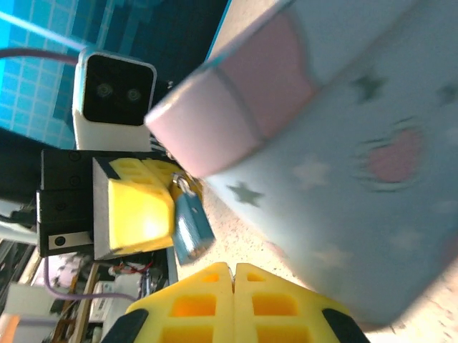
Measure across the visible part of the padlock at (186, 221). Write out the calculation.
Physical size ≈ 4.1 cm
Edge pixels: (172, 178), (199, 258)
Size in pixels = √((199 − 172)² + (258 − 178)²) = 84 px
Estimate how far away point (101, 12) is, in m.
0.625
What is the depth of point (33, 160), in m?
0.220
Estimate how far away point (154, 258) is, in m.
0.520
